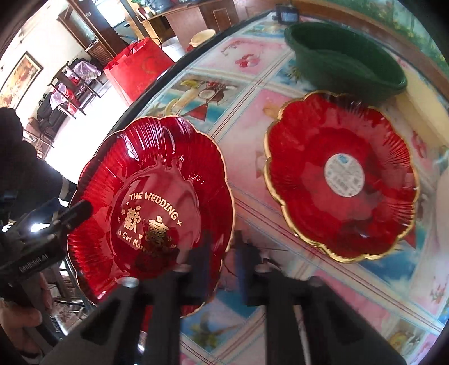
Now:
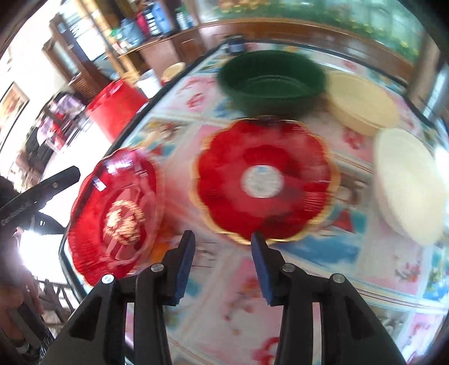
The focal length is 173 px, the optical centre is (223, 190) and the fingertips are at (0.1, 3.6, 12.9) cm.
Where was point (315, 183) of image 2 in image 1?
[399, 188]
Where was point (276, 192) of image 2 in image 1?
[359, 192]
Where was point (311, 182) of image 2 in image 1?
[395, 187]
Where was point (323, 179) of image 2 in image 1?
[410, 186]
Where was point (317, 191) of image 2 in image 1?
[402, 199]
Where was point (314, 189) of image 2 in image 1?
[398, 196]
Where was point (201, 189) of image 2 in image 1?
[275, 174]
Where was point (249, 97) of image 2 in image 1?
[332, 65]
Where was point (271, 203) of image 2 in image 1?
[352, 204]
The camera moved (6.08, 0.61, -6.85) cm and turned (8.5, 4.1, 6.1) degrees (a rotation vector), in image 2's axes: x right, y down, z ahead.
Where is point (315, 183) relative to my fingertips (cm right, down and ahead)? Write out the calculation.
In image 1: (399, 188)
Lens distortion: too large to triangulate
Estimated depth ≈ 17.6 cm
Right of the camera ≈ 10.4 cm
Down from the camera ≈ -0.8 cm
From the fingertips = (right, down, depth) − fingertips = (10.4, -0.8, 17.6) − (0.1, 3.6, 12.9) = (10.3, -4.4, 4.7) cm
Between the fingers? no
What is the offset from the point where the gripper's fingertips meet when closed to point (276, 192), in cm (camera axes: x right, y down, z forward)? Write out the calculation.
In image 1: (359, 192)
Lens distortion: too large to triangulate
Estimated depth ≈ 19.3 cm
Right of the camera ≈ 6.1 cm
Down from the camera ≈ 0.2 cm
From the fingertips = (right, down, depth) − fingertips = (6.1, 0.2, 19.3) − (0.1, 3.6, 12.9) = (6.0, -3.4, 6.4) cm
Between the fingers? no
